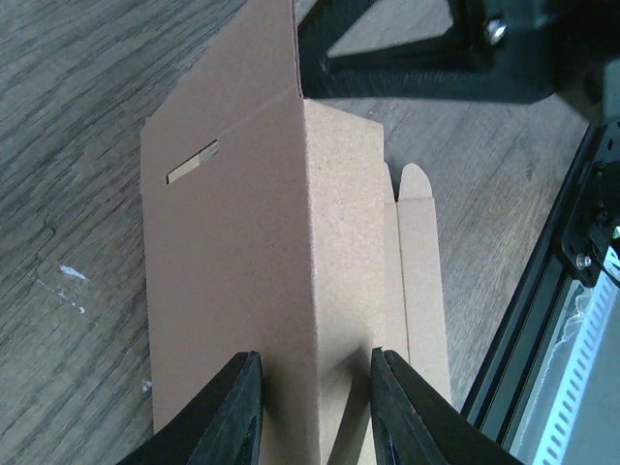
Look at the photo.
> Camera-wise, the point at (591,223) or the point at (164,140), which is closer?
The point at (164,140).
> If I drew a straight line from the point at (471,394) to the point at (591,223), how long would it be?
0.219 m.
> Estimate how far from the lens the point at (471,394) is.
0.289 m.
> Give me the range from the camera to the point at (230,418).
0.067 m.
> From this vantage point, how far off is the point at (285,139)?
0.089 m.
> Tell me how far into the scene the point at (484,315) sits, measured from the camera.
0.304 m.
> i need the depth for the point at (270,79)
0.093 m.
